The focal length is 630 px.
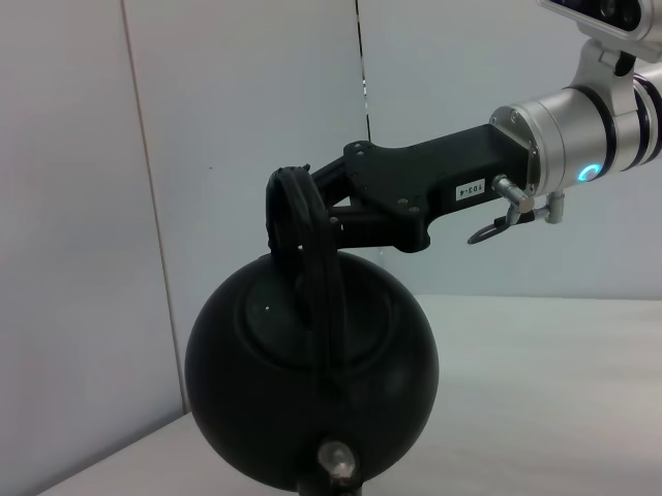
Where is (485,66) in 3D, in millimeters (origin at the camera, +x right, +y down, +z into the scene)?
(198, -225, 775)

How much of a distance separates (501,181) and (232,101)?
14.83 inches

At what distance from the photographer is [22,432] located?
44.8cm

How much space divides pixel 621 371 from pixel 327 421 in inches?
14.65

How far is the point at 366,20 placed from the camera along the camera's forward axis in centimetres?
84.6

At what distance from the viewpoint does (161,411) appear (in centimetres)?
55.2

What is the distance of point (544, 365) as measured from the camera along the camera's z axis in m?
0.564

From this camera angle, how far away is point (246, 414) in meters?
0.254

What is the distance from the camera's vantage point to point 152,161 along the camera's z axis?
0.547 meters

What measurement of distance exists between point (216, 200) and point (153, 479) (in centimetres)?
27.1

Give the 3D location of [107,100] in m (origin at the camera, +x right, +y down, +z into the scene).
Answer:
(-0.174, -0.120, 0.510)

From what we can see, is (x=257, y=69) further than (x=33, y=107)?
Yes

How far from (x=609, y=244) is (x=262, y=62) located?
451mm

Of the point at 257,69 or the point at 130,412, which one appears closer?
the point at 130,412

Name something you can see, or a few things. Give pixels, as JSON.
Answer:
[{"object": "handle", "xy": [307, 259]}]

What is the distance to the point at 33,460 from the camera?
1.491 feet

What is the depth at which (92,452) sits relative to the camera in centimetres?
49.4
